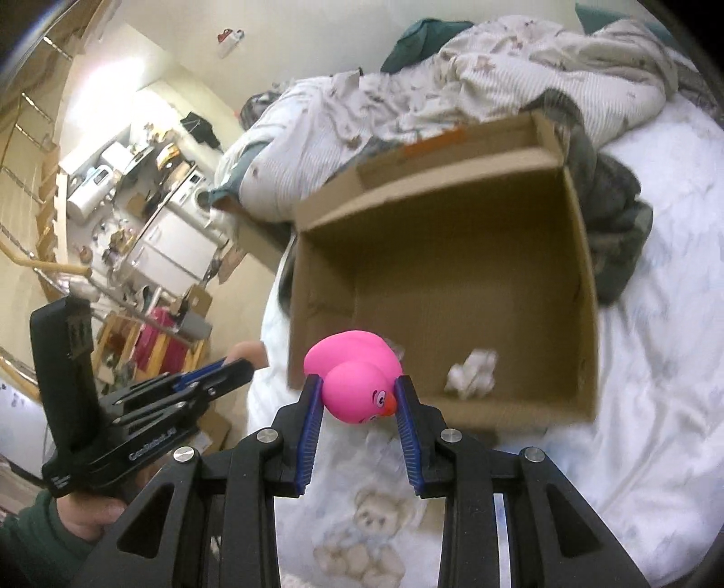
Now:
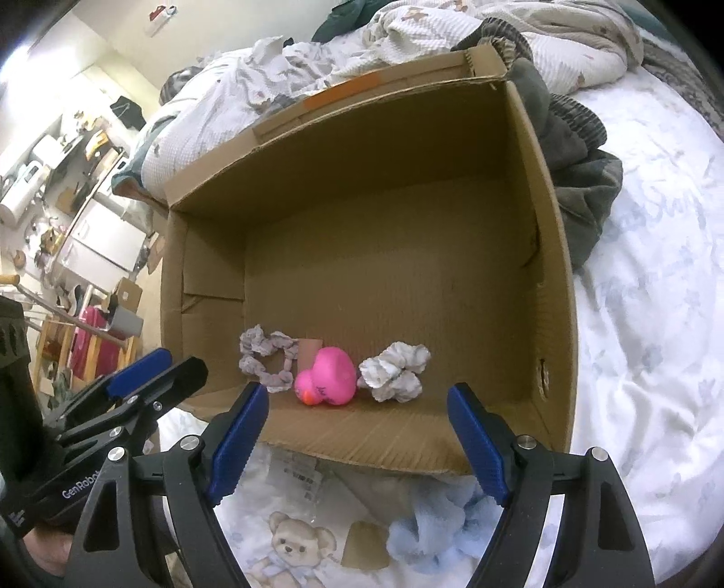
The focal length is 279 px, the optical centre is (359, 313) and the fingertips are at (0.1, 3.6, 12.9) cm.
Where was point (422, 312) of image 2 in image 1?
[498, 328]
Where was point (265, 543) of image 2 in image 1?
[347, 518]
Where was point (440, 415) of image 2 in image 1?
[508, 405]
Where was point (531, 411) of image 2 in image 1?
[575, 402]
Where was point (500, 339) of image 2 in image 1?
[554, 350]
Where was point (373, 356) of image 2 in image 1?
[460, 362]
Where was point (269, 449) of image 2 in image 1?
[367, 434]
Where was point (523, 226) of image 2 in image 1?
[572, 270]
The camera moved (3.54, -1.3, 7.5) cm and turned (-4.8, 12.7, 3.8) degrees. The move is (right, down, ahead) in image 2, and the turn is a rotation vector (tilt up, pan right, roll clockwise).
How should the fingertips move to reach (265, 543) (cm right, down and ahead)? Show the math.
Same point in image 1: (347, 518)
Lens distortion: too large to triangulate
Estimated depth ≈ 19.1 cm
Right of the camera ≈ -9.2 cm
Down from the camera ≈ 22.6 cm
From the fingertips = (right, down, depth) - fingertips = (-9.2, 22.6, 19.1) - (0.1, 3.6, 12.9) = (-9.3, 19.0, 6.2) cm
Would the fingertips close on that exact spot? no
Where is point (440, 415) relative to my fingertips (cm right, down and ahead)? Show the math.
Same point in image 1: (508, 405)
Lens distortion: too large to triangulate
Estimated depth ≈ 17.1 cm
Right of the camera ≈ 5.4 cm
Down from the camera ≈ 6.8 cm
From the fingertips = (right, down, depth) - fingertips = (5.4, 6.8, 17.1) - (0.1, 3.6, 12.9) = (5.3, 3.2, 4.2) cm
Would the fingertips close on that exact spot? no
